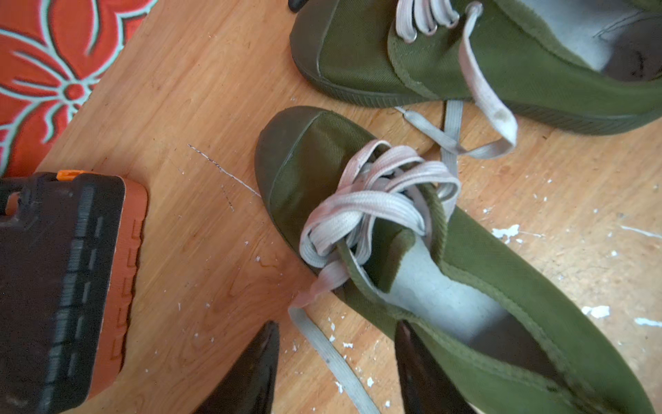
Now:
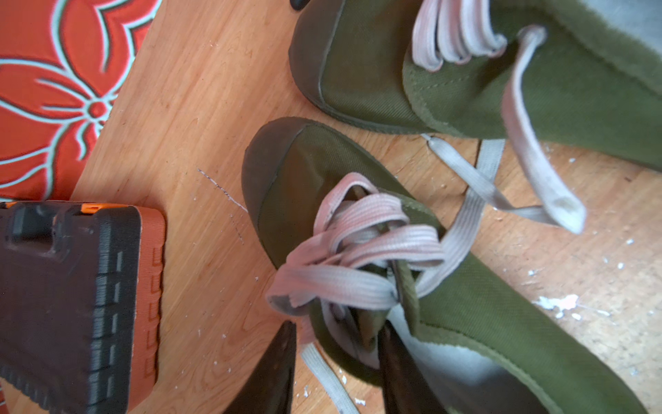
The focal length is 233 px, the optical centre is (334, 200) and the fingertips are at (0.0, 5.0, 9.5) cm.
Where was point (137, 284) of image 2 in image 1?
[114, 254]
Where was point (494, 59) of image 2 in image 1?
[451, 29]
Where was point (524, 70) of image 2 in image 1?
[471, 32]
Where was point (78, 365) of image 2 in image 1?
[37, 338]
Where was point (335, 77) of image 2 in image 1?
[331, 55]
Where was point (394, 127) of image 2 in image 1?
[379, 93]
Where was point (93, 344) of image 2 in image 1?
[59, 313]
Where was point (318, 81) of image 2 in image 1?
[316, 59]
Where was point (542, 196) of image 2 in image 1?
[487, 111]
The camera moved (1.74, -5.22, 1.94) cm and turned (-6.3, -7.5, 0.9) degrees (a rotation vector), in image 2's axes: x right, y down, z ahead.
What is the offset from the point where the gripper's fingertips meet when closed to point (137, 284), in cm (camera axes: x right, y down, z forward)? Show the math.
Match in image 1: (114, 254)
Lens distortion: small
Without the rotation = (114, 254) rotated by (6.3, 7.5, -0.9) degrees = (169, 226)
Parallax in y = 226 - 284 = -58 px
Pixels from centre = 226 - 200 = 26 px
Depth = (focal length · move down - pixels from centre · move ahead) / parallax = (233 · (-5.22) - 26 · 1.94) / (-58) = (-1216.26 - 50.44) / (-58) = -1266.7 / (-58) = 21.8 cm
Right of the camera ≈ -18.6 cm
Down from the camera ≈ 7.4 cm
From the fingertips = (right, down, depth) - fingertips = (-18.6, 7.4, 21.8) - (0.0, 5.0, 9.5) = (-18.6, 2.4, 12.3) cm
Would closing now pinch that exact spot? no
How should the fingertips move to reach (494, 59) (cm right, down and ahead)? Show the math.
Match in image 1: (451, 29)
Lens distortion: small
Without the rotation = (451, 29) rotated by (6.3, 7.5, -0.9) degrees = (503, -34)
Parallax in y = -34 - 59 = -93 px
Pixels from centre = -34 - 200 = -234 px
Depth = (focal length · move down - pixels from centre · move ahead) / parallax = (233 · (-5.22) - (-234) · 1.94) / (-93) = (-1216.26 - (-453.96)) / (-93) = -762.3 / (-93) = 8.2 cm
Right of the camera ≈ 5.7 cm
Down from the camera ≈ -4.7 cm
From the fingertips = (right, down, depth) - fingertips = (5.7, -4.7, 8.2) - (0.0, 5.0, 9.5) = (5.7, -9.7, -1.3) cm
Would closing now pinch that exact spot? no
